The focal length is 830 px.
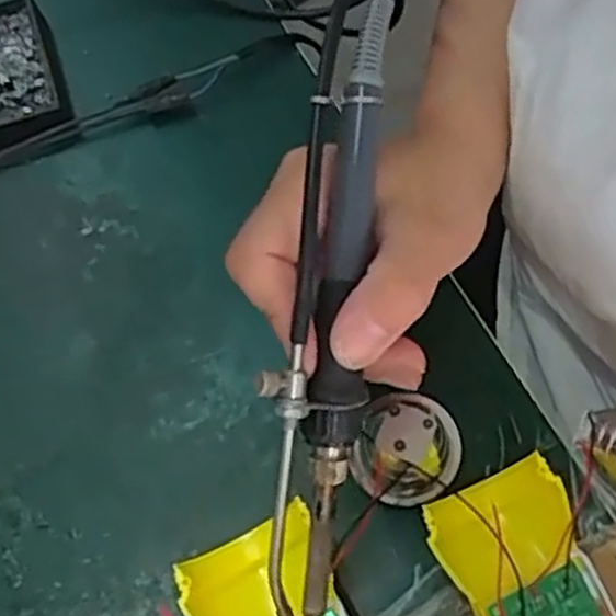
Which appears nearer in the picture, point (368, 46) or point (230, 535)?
point (368, 46)

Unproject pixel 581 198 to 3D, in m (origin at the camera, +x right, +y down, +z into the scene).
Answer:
(0.093, -0.037, 0.273)

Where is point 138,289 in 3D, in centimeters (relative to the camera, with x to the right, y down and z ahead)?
(-7.2, -0.9, 36.5)

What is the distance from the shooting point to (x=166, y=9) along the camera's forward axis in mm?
411

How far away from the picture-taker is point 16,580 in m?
0.327

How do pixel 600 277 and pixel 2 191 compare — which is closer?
pixel 600 277

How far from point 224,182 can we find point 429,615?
0.665 ft

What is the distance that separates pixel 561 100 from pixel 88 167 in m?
0.218

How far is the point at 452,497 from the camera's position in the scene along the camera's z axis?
32.0 cm

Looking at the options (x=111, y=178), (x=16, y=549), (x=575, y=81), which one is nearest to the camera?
(x=575, y=81)

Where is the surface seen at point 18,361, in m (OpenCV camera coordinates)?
(-0.117, 0.020, 0.356)

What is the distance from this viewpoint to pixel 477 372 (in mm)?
333

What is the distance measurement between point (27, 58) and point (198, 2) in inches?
3.40

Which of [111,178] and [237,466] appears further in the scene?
[111,178]

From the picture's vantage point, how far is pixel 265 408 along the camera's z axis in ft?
1.130

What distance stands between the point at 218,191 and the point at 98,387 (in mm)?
100

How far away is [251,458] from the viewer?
1.110ft

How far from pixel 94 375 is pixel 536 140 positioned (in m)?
0.200

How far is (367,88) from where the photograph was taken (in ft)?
0.865

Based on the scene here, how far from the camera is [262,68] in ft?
1.315

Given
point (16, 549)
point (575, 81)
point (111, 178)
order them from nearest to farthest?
point (575, 81) → point (16, 549) → point (111, 178)

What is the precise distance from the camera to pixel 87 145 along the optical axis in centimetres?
38.8

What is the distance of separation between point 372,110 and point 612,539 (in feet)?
0.602
